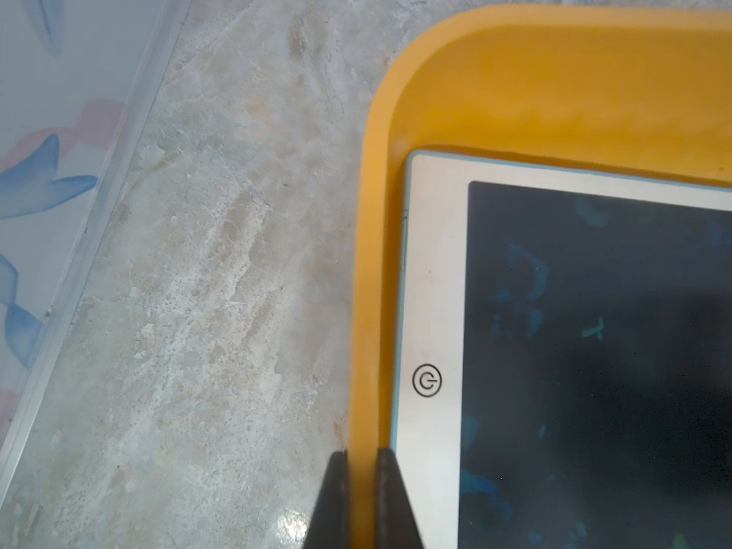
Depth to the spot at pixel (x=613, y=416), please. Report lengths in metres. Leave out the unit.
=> 0.145
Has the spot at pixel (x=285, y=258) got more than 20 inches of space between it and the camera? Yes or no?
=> no
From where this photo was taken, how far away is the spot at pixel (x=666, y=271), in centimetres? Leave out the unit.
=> 14.3
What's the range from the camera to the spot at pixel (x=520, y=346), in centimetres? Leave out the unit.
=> 14.5
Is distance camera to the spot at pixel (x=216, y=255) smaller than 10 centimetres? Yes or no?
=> no
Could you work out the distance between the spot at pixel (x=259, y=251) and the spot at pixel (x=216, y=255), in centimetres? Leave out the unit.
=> 2.8
